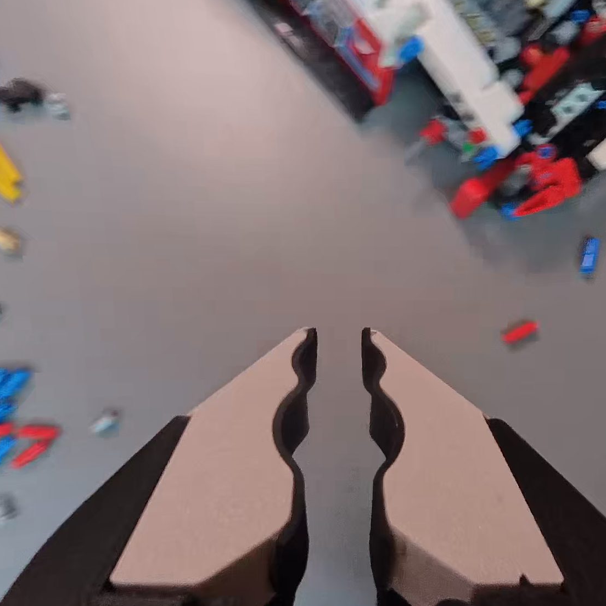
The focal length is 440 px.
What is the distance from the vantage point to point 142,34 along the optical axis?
9.26 inches

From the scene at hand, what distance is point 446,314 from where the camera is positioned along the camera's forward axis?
0.197 m

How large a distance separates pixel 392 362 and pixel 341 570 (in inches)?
4.70

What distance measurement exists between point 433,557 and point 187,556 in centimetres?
3.7

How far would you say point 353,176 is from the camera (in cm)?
21.5

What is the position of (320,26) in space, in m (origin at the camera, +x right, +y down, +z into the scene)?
(0.010, -0.117, 0.215)

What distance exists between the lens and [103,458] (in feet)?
0.635

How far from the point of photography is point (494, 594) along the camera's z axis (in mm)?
54

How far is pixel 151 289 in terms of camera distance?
209 millimetres

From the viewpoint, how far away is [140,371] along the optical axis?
7.91 inches

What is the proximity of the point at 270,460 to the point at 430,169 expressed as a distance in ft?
0.567

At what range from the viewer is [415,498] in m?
0.071

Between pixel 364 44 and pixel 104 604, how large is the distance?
0.206m

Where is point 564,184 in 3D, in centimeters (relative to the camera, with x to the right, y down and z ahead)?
(10.8, -4.8, 18.4)

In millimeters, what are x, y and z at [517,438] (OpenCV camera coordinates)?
(44, 28, 83)

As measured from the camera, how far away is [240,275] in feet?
0.681
